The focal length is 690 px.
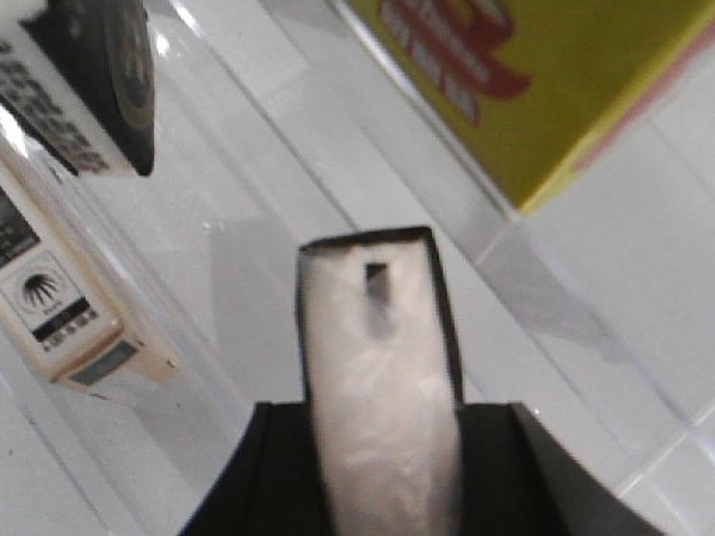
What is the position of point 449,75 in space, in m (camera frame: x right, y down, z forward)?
(0.021, -0.045, 0.161)

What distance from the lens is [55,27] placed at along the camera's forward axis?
0.127 m

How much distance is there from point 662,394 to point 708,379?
2.2 cm

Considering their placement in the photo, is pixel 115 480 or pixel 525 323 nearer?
pixel 115 480

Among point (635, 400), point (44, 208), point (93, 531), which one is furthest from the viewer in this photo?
point (635, 400)

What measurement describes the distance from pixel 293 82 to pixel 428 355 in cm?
22.4

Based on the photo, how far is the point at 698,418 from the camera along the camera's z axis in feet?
0.919

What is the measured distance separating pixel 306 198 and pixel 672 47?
197mm

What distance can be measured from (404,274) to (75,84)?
0.275 ft

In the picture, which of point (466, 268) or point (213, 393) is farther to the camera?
point (466, 268)

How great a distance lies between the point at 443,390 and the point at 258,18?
249 mm

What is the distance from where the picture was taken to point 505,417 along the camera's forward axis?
0.109 metres

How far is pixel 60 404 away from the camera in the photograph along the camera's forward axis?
25.8 cm

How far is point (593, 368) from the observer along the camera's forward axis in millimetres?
281

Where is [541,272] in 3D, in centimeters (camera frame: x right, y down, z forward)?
(7.8, 0.2, 28.9)

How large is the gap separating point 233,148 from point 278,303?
0.225 ft

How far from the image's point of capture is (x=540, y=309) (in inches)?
11.24

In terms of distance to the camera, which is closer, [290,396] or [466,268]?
[290,396]

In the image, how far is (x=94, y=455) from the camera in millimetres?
255

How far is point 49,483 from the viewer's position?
0.251m

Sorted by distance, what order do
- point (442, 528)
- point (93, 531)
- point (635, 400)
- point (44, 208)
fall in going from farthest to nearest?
point (635, 400)
point (93, 531)
point (44, 208)
point (442, 528)

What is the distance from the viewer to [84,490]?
0.826ft

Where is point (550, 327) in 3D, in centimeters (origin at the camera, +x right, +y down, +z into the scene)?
(8.0, 2.5, 28.4)
